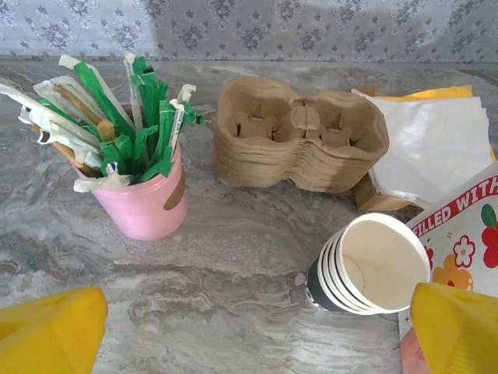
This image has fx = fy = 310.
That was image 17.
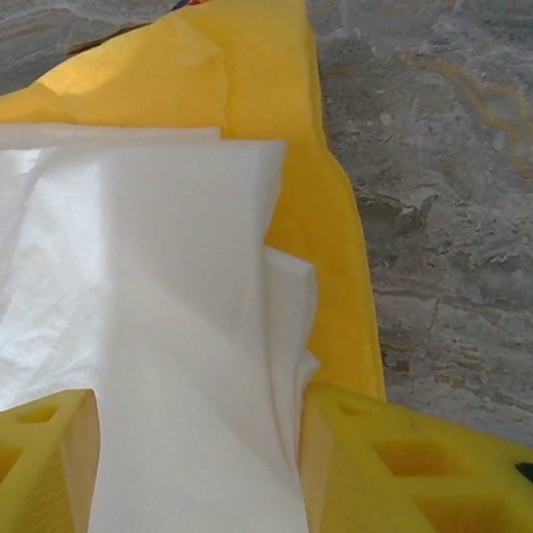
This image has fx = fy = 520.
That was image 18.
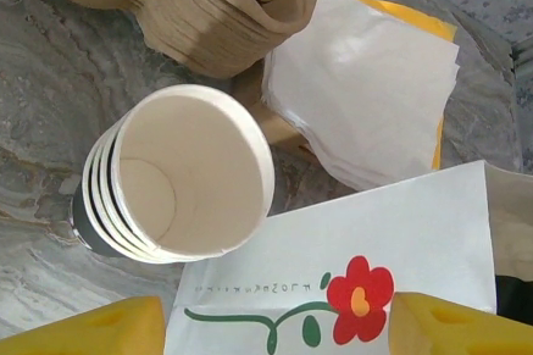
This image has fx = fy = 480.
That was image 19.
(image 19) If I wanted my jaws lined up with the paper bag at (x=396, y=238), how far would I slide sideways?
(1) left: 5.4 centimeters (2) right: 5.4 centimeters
2
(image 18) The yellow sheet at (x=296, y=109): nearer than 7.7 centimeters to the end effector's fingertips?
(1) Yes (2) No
1
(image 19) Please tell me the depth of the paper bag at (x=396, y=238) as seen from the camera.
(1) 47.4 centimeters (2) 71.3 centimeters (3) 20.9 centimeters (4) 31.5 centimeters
3
